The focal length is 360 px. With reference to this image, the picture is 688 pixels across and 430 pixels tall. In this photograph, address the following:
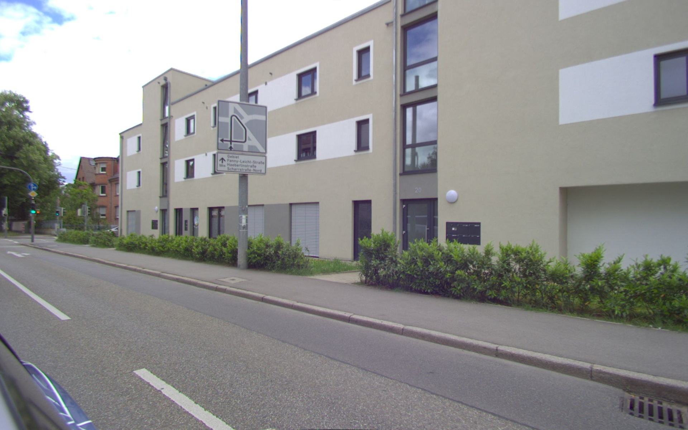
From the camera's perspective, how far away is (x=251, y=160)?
35.6 ft

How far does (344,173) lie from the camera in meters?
14.9

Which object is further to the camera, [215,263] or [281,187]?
[281,187]

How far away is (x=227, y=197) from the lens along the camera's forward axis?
68.5 feet

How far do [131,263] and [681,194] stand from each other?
17.4 metres

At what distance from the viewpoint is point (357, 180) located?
14.5 metres

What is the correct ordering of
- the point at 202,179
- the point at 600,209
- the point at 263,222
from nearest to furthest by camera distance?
the point at 600,209 < the point at 263,222 < the point at 202,179

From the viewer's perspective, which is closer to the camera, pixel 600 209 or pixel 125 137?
pixel 600 209

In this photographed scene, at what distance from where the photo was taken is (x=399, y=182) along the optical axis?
43.1ft

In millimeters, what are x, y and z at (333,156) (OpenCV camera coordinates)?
(-241, -2388, 15388)

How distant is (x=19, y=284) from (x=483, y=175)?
13.4 meters

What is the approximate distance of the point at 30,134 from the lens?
152ft

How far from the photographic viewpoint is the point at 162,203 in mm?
26770

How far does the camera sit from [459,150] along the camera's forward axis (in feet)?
38.4

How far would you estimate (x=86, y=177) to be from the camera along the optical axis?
65.1 m

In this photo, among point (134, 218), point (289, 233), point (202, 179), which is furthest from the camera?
point (134, 218)

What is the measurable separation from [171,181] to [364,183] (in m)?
17.5

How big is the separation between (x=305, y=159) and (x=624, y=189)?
466 inches

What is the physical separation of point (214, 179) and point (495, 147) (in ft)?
54.3

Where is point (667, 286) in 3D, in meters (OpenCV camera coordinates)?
(4.55, 0.97, 4.94)

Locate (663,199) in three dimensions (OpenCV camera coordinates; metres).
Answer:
(8.51, -0.36, 9.35)

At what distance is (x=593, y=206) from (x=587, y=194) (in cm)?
38

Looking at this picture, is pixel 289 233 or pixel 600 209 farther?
pixel 289 233
